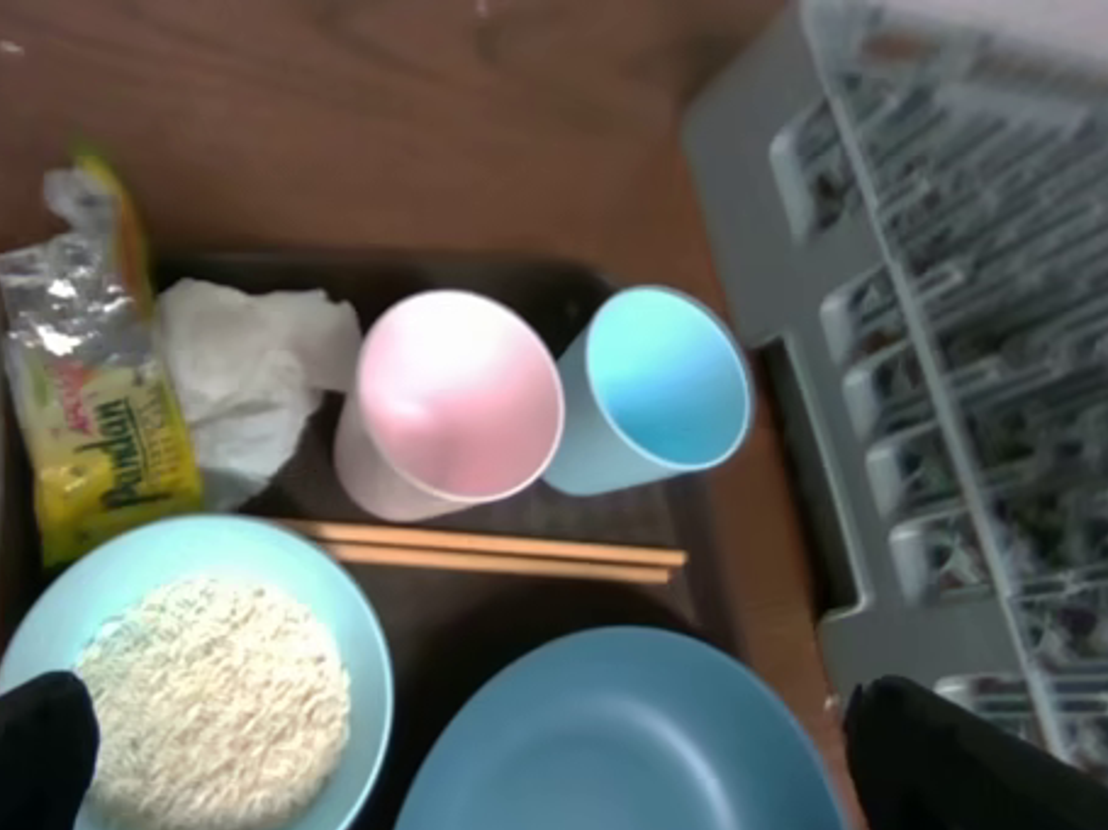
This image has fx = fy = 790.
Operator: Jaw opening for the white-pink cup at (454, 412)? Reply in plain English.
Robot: Around 3.0 in, I'd say.
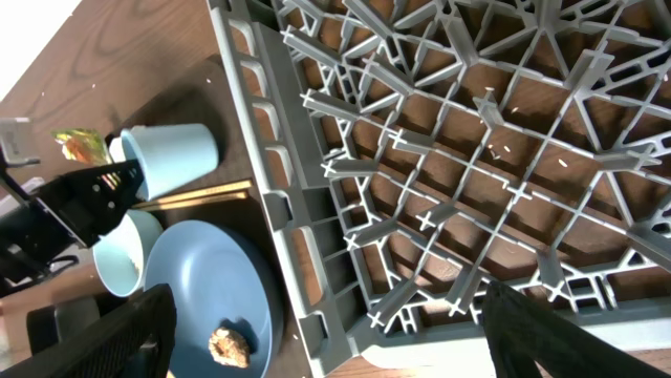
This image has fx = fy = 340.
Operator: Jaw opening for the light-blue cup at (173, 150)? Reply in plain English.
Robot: Around 3.3 in, I'd say.
